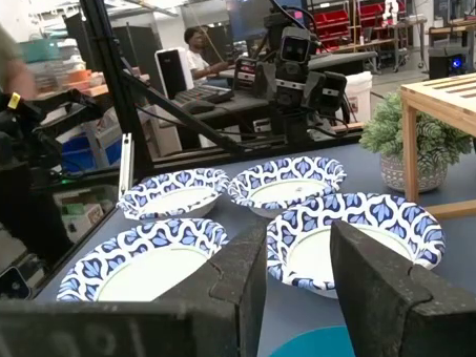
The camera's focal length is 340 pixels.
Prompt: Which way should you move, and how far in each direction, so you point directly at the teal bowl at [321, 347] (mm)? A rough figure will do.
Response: right by 29 and down by 137

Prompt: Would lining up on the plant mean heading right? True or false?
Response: True

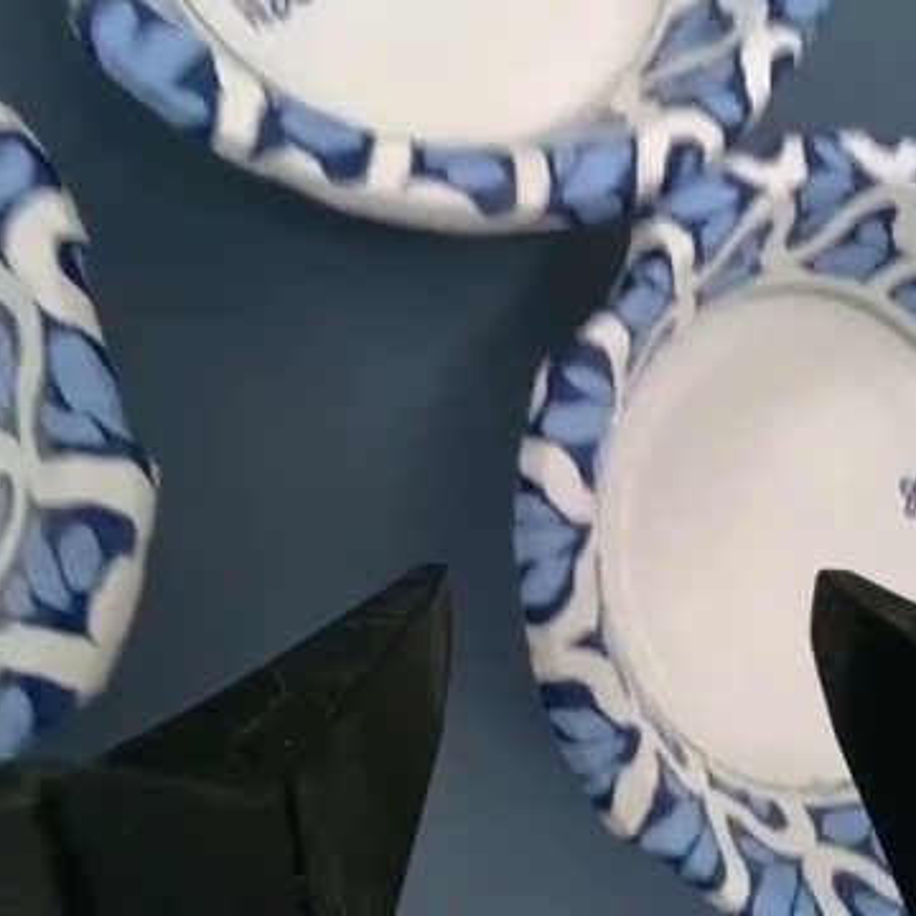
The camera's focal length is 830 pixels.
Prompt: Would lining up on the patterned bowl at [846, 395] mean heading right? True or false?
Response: True

